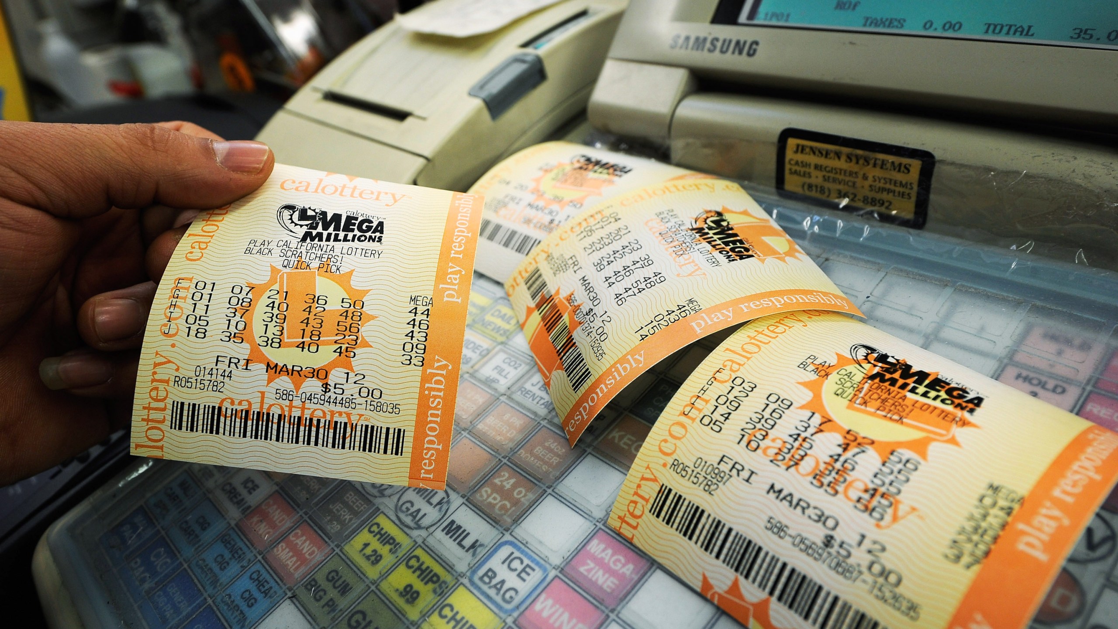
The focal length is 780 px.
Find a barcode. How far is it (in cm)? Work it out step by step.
Position in the image: (288, 428)
Opposite edges: (171, 414), (401, 441)
Size in pixels = √((401 - 171)² + (441 - 414)²) = 232 px
Real size ≈ 5.9 cm
Distance = focal length · real size / size in pixels = 780 · 5.9 / 232 = 19.8 cm
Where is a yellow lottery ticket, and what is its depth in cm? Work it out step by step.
Position in the image: (653, 287)
Opposite edges: (526, 333), (787, 236)
Size in pixels = √((787 - 526)² + (333 - 236)²) = 278 px
Real size ≈ 7.9 cm
Distance = focal length · real size / size in pixels = 780 · 7.9 / 278 = 22.2 cm
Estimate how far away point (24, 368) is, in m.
0.255
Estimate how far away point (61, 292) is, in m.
0.266
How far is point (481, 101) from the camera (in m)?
0.293
